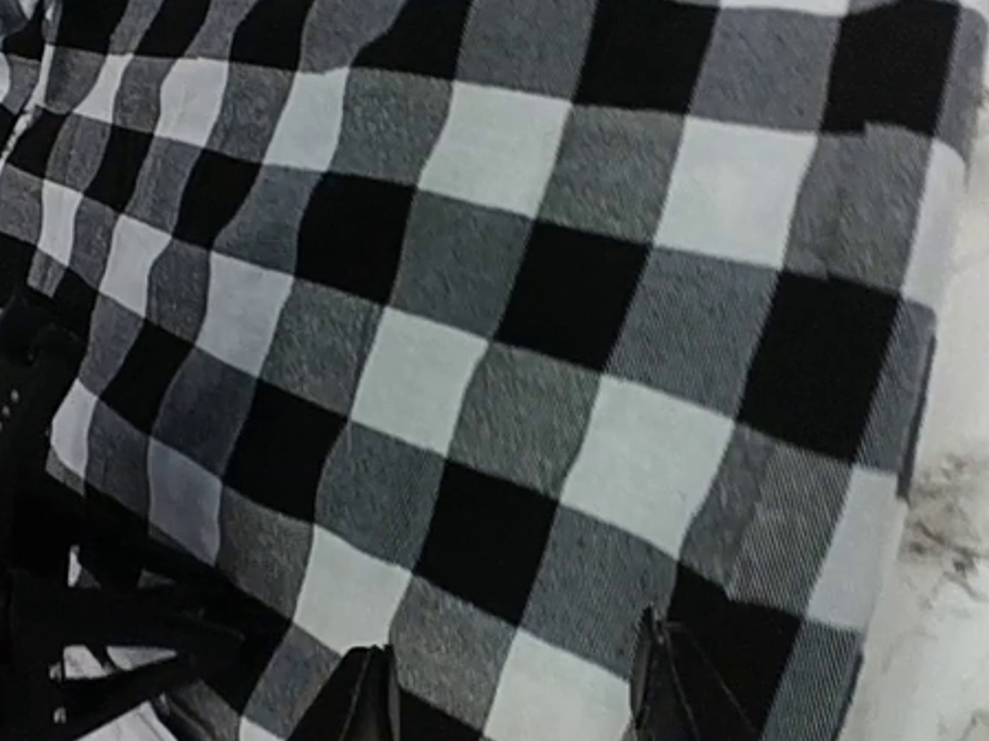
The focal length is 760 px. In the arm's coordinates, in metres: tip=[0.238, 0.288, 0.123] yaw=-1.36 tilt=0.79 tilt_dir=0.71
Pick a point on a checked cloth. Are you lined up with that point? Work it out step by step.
Checked cloth: pixel (473, 141)
Spot straight below the gripper: (664, 571)
Offset right in the picture ≈ -0.055 m
Offset up in the picture ≈ 0.130 m
Picture right, in the arm's axes = (cos(yaw), sin(yaw)) = (cos(-1.36), sin(-1.36)) = (0.209, -0.978)
Picture up, in the arm's axes = (-sin(yaw), cos(yaw)) = (0.978, 0.209)
Move = offset right * picture right + offset up * picture up = -0.055 * (0.209, -0.978) + 0.130 * (0.978, 0.209) = (0.116, 0.081) m
Goal = tip + move = (0.238, 0.288) + (0.116, 0.081) = (0.354, 0.369) m
Length of the move = sqrt(0.116^2 + 0.081^2) = 0.141 m
Lined up (within 0.02 m)? 0.141 >= 0.02, so no
